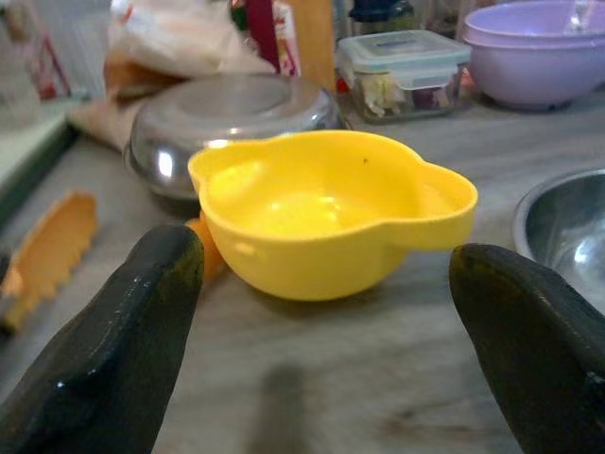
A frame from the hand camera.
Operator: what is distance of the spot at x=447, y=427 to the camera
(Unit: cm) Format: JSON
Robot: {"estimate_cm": 13.4}
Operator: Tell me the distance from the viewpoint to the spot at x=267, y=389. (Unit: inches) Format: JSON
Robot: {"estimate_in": 6.1}
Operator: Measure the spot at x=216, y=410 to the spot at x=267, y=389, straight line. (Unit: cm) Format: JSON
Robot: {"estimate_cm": 2.1}
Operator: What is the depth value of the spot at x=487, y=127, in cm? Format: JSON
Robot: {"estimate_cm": 35.3}
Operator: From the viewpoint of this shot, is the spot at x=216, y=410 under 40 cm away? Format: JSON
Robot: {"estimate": true}
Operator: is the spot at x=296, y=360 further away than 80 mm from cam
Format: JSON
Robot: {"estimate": true}
